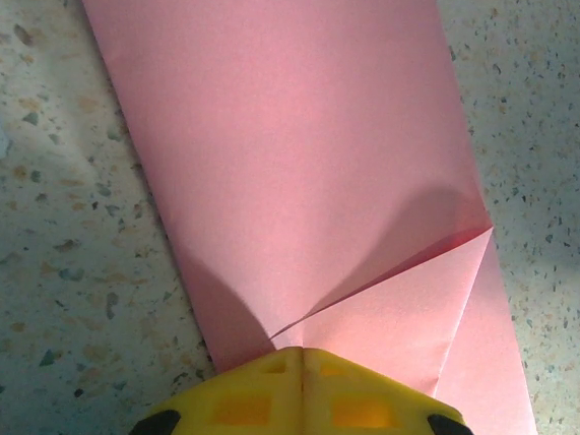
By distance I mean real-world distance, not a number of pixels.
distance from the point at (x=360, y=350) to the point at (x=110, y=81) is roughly 0.086 m
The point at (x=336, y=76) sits 0.103 m from the camera.
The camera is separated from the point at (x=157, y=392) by 0.081 m.
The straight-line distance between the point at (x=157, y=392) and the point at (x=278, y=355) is 0.026 m.
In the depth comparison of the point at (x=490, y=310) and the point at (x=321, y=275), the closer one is the point at (x=321, y=275).
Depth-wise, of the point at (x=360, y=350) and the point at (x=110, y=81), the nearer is the point at (x=110, y=81).
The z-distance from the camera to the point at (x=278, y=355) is 0.084 m.
